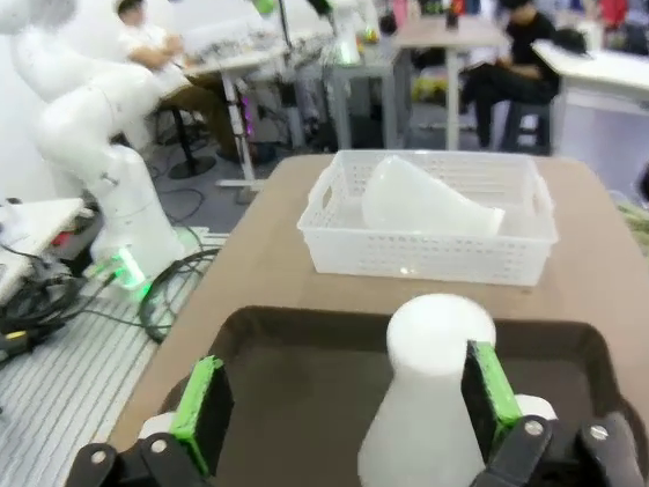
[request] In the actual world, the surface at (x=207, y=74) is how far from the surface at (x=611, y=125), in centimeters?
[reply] 319.7 cm
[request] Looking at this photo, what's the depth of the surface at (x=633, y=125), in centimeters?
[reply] Maybe 286.4 cm.
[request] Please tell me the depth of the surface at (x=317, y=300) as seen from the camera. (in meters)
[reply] I'd say 0.478 m.
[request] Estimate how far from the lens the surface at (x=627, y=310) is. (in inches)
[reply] I'd estimate 15.1 in.
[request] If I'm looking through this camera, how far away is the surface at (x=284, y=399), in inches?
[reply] Close to 14.6 in.
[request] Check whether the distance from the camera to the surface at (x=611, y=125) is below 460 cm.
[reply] Yes.
